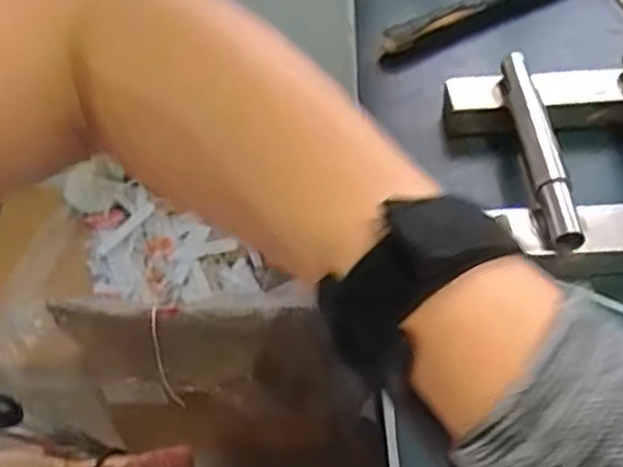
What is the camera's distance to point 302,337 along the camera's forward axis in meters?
0.805

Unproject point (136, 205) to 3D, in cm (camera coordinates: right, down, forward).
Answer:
(-26.0, -4.1, 107.1)

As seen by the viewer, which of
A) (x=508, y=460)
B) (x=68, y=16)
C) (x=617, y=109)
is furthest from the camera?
(x=617, y=109)

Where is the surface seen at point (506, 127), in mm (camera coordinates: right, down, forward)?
(145, -78, 529)

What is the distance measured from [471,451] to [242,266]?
0.916 meters

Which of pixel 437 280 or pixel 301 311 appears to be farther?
pixel 301 311

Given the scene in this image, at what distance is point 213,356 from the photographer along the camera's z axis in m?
0.847

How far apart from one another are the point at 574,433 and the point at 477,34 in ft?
1.711

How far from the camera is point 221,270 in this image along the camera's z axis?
3.519 feet

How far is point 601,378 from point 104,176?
37.56 inches

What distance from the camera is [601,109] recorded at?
53.4cm

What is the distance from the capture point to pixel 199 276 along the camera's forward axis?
3.413 ft

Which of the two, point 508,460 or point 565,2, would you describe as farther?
point 565,2

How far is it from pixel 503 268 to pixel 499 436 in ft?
0.148

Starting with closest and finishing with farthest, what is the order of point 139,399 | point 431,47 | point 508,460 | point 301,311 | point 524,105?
1. point 508,460
2. point 524,105
3. point 431,47
4. point 301,311
5. point 139,399

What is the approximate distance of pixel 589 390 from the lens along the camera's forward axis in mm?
159

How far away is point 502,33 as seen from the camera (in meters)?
0.632

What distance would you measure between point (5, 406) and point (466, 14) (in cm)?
50.1

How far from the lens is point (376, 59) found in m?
0.600

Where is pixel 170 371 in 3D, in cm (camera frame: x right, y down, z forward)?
(-17.1, 16.8, 86.3)

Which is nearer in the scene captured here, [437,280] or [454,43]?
[437,280]

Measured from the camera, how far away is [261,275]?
1078 millimetres

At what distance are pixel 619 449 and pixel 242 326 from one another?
683 millimetres
